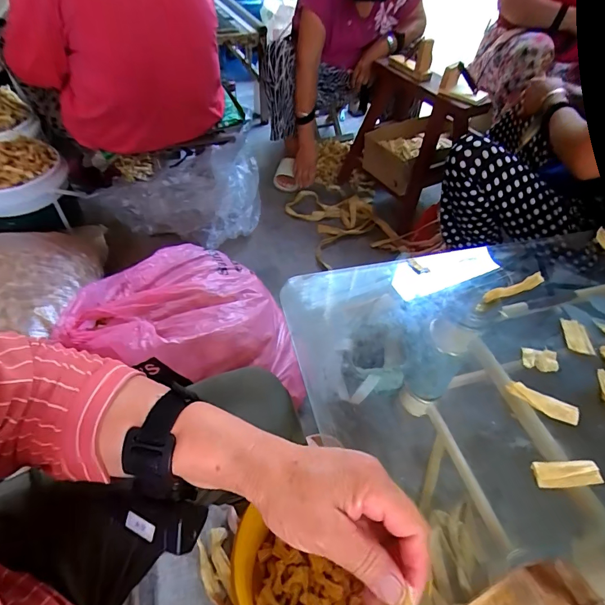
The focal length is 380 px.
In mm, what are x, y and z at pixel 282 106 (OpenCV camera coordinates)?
(-68, -676, 1329)

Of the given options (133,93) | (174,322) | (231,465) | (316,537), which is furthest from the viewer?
(133,93)

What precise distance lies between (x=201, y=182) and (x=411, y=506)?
1169mm

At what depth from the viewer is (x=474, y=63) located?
1.644 metres

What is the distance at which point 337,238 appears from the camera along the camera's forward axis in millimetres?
1264

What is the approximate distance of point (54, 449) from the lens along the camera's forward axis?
0.265 meters

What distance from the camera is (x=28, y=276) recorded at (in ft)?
2.580

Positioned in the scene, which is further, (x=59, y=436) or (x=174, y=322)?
(x=174, y=322)

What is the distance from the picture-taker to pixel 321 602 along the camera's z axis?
1.994 feet

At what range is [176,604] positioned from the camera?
0.645 m

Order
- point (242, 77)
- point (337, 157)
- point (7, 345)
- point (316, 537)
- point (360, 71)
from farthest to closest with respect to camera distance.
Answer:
point (242, 77), point (337, 157), point (360, 71), point (7, 345), point (316, 537)

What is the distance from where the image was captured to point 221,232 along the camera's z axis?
1174 mm

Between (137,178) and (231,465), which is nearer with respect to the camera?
(231,465)

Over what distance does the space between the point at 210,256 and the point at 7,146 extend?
23.64 inches

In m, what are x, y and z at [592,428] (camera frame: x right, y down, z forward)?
(0.301, 0.131, 0.396)

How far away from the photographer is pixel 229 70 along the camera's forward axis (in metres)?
2.146

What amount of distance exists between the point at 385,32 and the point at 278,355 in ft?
4.065

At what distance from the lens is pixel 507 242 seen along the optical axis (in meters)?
0.945

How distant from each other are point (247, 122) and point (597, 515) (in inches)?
46.65

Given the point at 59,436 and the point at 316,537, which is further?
the point at 59,436

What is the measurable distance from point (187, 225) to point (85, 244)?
0.300m

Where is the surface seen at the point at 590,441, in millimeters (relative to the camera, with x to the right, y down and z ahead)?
(292, 141, 387)

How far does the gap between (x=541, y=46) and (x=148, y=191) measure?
139.3 cm
